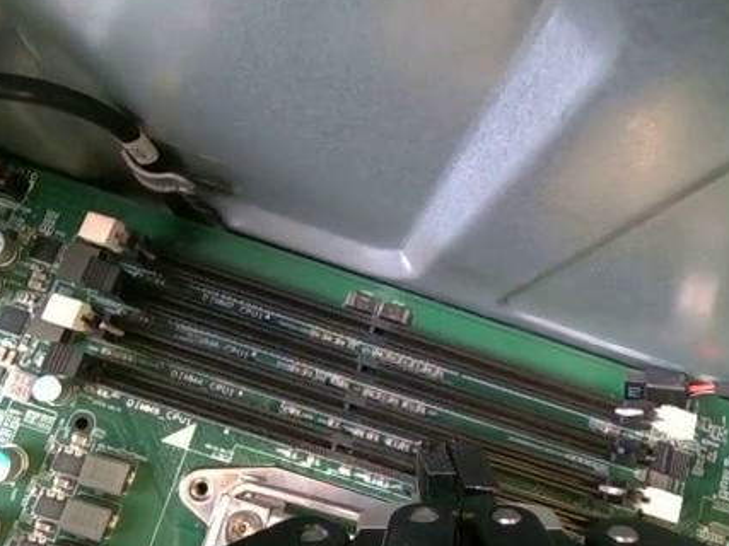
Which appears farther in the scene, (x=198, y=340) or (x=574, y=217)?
(x=198, y=340)

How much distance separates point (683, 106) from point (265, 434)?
0.414 feet

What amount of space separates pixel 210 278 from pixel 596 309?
0.094 m

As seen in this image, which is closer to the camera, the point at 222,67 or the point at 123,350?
the point at 222,67

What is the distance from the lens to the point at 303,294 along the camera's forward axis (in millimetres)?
175

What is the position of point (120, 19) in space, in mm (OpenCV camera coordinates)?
(-36, -38, 101)

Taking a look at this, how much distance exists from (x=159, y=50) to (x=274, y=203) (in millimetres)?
61

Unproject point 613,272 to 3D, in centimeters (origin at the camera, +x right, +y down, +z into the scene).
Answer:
(4.7, 0.0, 12.4)

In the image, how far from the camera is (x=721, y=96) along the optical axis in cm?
6.7

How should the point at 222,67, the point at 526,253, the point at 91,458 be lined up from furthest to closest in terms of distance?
the point at 91,458 > the point at 526,253 > the point at 222,67

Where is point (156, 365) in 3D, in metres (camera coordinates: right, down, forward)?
(-0.051, 0.023, 0.166)

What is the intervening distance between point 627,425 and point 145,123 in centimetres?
13.7

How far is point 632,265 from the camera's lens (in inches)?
4.62

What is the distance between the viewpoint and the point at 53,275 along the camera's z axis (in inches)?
6.73

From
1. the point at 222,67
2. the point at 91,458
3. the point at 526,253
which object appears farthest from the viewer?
the point at 91,458

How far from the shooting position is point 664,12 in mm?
59

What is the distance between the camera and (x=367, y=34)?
8.4 centimetres

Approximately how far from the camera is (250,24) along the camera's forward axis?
0.091 meters

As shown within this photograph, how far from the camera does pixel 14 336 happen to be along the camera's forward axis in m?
0.167

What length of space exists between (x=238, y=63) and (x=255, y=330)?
0.083 m

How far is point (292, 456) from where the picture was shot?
0.546ft

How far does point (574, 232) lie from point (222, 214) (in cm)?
9.7

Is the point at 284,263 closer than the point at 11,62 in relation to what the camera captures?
No
